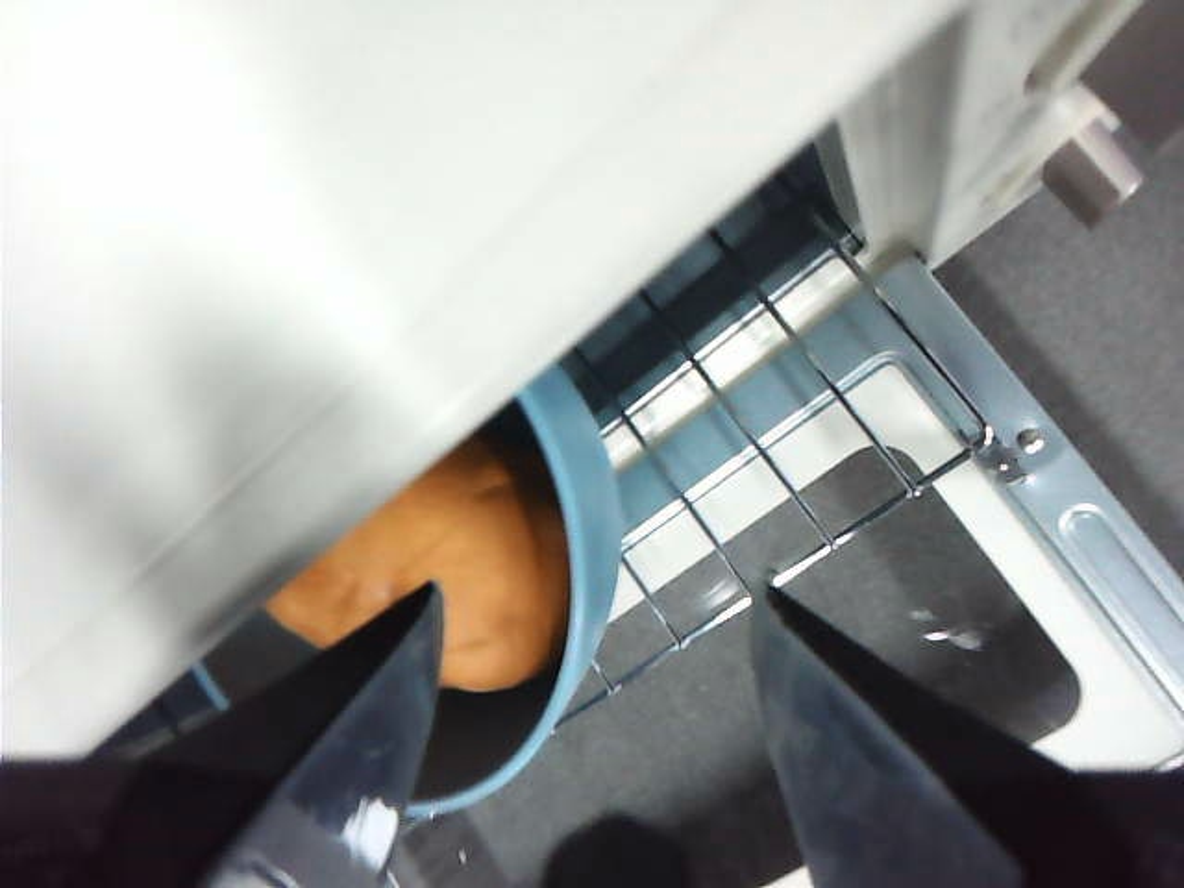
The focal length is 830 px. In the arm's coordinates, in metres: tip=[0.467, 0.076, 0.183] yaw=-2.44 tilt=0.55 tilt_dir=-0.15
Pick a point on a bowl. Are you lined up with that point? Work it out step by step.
Bowl: at (587, 539)
Going straight down, the gripper lands at: (772, 539)
Offset right in the picture ≈ -0.010 m
Offset up in the picture ≈ 0.008 m
Picture right, in the arm's axes = (cos(yaw), sin(yaw)) = (cos(-2.44), sin(-2.44)) = (-0.764, -0.645)
Picture up, in the arm's axes = (-sin(yaw), cos(yaw)) = (0.645, -0.764)
Move = offset right × picture right + offset up × picture up = -0.010 × (-0.764, -0.645) + 0.008 × (0.645, -0.764) = (0.013, 0.000) m
Target = tip + move = (0.467, 0.076) + (0.013, 0.000) = (0.480, 0.076) m
Length of the move = √(0.013² + 0.000²) = 0.013 m
Lined up (within 0.02 m)? 0.013 < 0.02, so yes
